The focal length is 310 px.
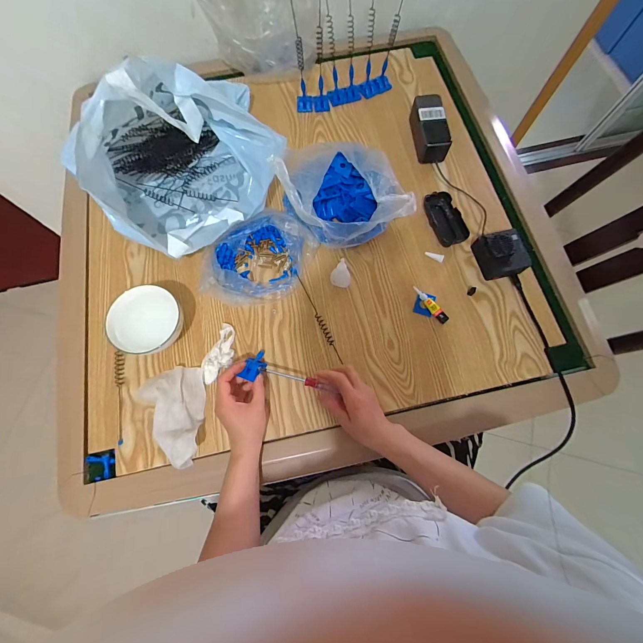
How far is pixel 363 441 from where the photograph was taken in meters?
0.444

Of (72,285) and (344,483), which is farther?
(72,285)

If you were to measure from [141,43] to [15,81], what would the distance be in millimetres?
359

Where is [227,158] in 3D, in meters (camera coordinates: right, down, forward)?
(-0.194, -0.337, 0.632)

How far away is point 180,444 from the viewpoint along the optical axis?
45.4 cm

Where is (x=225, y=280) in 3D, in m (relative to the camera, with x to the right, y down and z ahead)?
(-0.168, -0.072, 0.535)

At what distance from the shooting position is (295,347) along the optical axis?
52.8 cm

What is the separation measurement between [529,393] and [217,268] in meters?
0.592

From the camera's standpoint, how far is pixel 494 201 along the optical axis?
612 millimetres

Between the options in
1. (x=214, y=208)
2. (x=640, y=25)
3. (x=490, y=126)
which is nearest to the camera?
(x=214, y=208)

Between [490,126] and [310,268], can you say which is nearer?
[310,268]

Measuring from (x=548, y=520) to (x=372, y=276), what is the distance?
405 millimetres

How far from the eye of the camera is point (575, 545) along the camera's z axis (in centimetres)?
26.2

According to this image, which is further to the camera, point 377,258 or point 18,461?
point 18,461

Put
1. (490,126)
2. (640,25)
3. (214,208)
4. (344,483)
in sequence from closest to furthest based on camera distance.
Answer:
(344,483) < (214,208) < (490,126) < (640,25)

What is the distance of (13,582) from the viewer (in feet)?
4.262

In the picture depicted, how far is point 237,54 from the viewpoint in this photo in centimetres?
65.3

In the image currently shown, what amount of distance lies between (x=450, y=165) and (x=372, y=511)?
2.128 feet

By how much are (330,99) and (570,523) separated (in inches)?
32.57

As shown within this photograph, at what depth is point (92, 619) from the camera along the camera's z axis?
1288 mm

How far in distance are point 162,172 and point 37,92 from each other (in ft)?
2.165

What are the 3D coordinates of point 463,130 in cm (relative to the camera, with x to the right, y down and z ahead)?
(31.1, -41.9, 67.4)

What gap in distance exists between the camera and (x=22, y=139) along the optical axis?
36.07 inches
